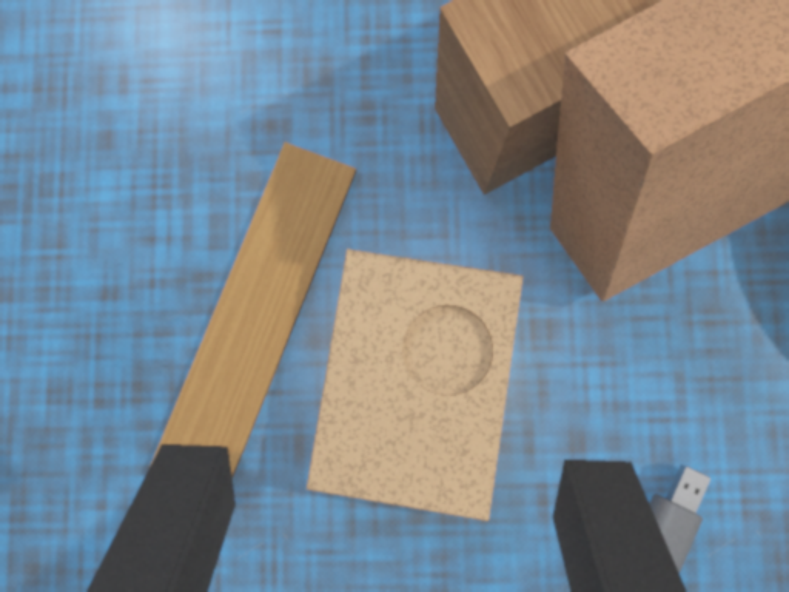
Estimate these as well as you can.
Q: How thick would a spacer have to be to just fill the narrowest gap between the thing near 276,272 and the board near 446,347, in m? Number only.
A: 0.010
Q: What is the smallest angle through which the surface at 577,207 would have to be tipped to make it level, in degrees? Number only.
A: 90
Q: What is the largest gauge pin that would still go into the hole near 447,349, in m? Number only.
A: 0.028
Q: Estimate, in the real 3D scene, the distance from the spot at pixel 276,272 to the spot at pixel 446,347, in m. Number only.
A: 0.064
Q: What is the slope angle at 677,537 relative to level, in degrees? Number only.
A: 1
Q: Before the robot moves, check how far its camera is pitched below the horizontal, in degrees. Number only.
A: 84
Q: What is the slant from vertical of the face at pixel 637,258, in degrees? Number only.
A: 18
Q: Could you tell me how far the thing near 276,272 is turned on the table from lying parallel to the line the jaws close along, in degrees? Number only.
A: 71
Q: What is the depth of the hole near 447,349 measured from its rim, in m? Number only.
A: 0.003
